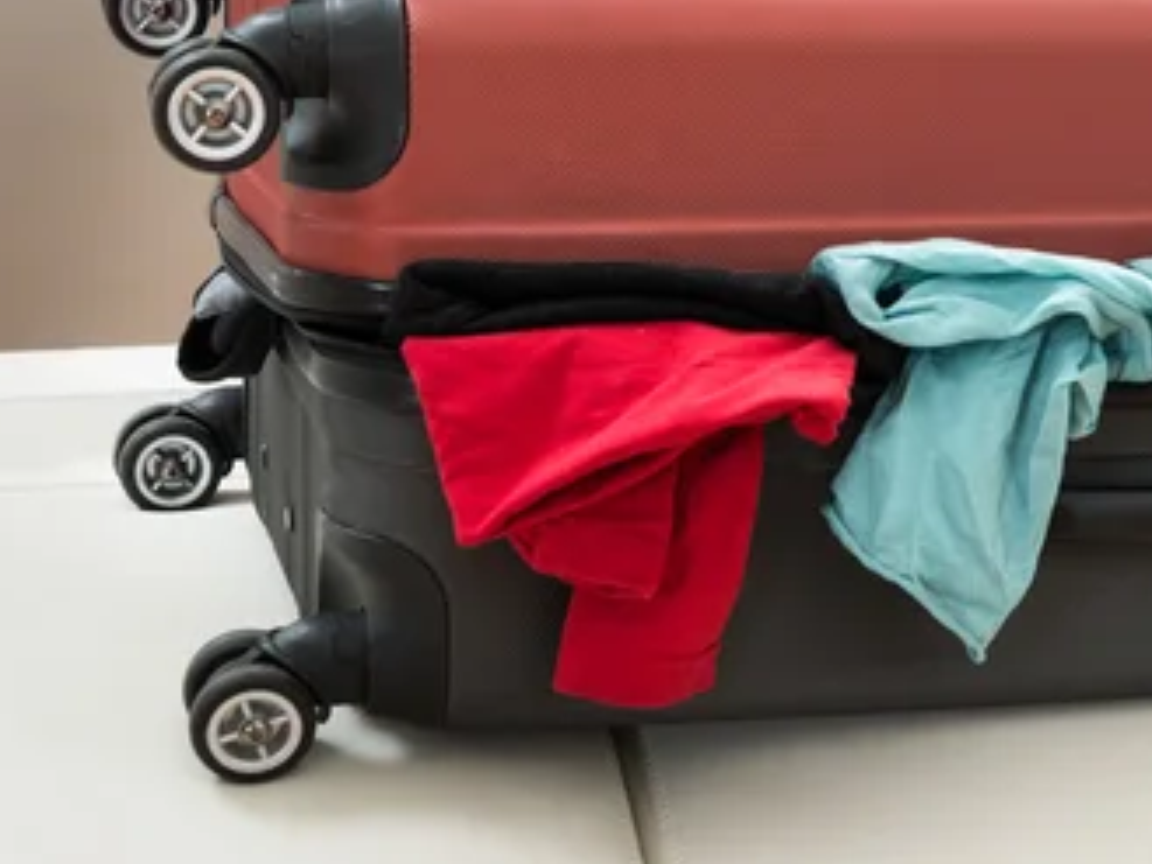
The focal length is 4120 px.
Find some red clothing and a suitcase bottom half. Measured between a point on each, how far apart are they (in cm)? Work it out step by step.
Red clothing: pixel (625, 477), depth ≈ 163.2 cm
Suitcase bottom half: pixel (1139, 603), depth ≈ 178.3 cm
Offset in the image plane ≈ 21.9 cm
Depth offset = 178.3 − 163.2 = 15.1 cm
Distance = √(offset in the image plane² + depth offset²) = √(21.9² + 15.1²) = 26.6 cm
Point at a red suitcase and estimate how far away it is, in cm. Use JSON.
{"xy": [1017, 152], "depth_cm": 174.0}
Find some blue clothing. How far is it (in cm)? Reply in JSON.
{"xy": [1087, 337], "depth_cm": 169.8}
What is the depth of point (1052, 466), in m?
1.69
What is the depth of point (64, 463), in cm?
211.1
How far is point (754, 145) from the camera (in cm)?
170.8
